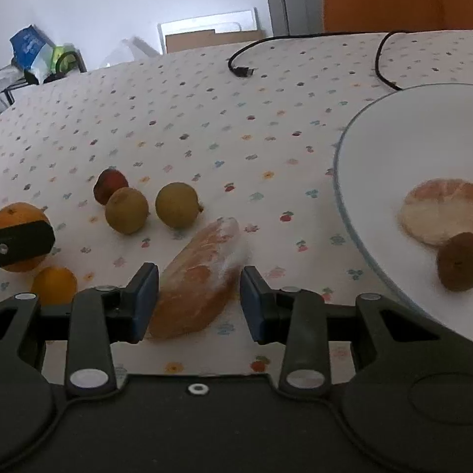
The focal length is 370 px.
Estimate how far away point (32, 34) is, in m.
1.678
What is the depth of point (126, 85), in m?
0.429
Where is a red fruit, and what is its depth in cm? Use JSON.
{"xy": [112, 180], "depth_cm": 23.8}
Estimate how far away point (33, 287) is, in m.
0.180
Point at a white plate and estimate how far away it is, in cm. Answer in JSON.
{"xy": [422, 133], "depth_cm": 20.0}
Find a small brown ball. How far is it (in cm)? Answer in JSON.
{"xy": [463, 258], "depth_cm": 12.5}
